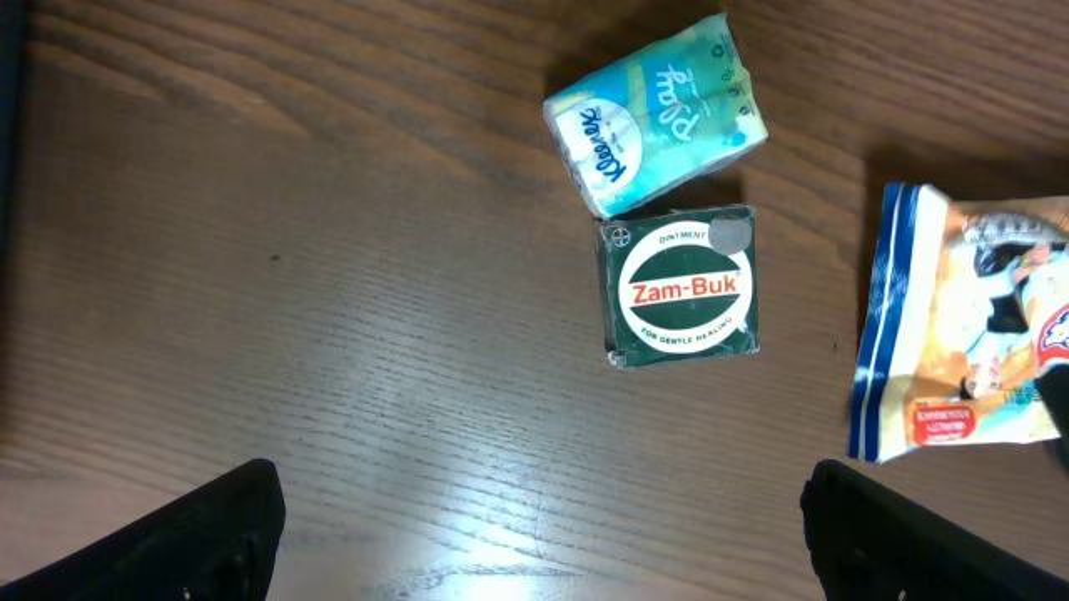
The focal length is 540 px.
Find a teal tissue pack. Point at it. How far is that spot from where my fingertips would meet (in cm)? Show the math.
Where the fingertips would meet: pixel (533, 493), depth: about 9.5 cm
Teal tissue pack: pixel (655, 122), depth: about 20.3 cm
Ahead = object depth - fingertip depth = 20.3 - 9.5 = 10.8 cm
Right of the fingertips: about 4.4 cm
Down from the fingertips: about -10.1 cm
Straight-line distance = sqrt(ahead^2 + right^2 + down^2) = sqrt(10.8^2 + 4.4^2 + (-10.1)^2) = 15.4 cm
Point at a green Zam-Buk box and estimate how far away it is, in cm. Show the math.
Location: (677, 274)
Opposite edges: (603, 293), (756, 279)
Size in pixels = sqrt((756 - 603)^2 + (293 - 279)^2) = 154 px
Physical size: about 6.4 cm
Distance = focal length * physical size / size in pixels = 540 * 6.4 / 154 = 22.4 cm
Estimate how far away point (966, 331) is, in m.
0.25
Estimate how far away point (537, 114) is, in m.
0.23
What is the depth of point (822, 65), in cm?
23.2
